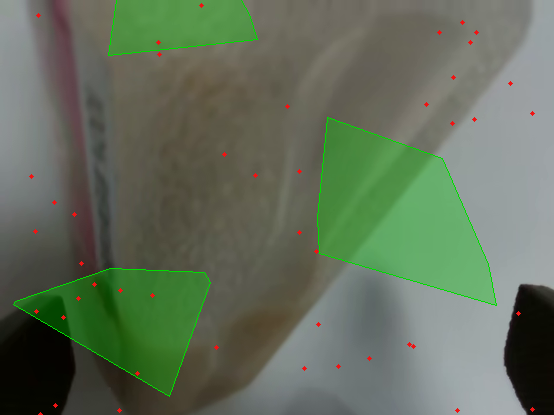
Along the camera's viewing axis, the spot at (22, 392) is 0.098 m out.
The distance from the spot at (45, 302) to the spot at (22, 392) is 0.020 m.
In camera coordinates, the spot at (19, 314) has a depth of 0.102 m.
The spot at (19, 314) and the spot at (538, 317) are 0.104 m apart.
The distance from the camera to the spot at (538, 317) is 0.110 m.
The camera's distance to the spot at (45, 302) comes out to 0.111 m.
